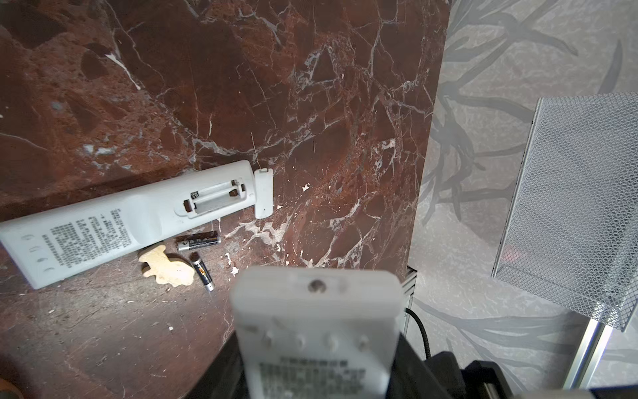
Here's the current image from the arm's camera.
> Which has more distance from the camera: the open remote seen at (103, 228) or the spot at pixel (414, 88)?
the spot at pixel (414, 88)
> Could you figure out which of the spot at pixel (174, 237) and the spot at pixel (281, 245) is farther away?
the spot at pixel (281, 245)
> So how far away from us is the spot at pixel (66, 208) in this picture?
~16.6 centimeters
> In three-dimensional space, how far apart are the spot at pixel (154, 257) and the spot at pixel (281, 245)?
~15.3 centimeters
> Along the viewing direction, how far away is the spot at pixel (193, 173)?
~22.9 centimeters
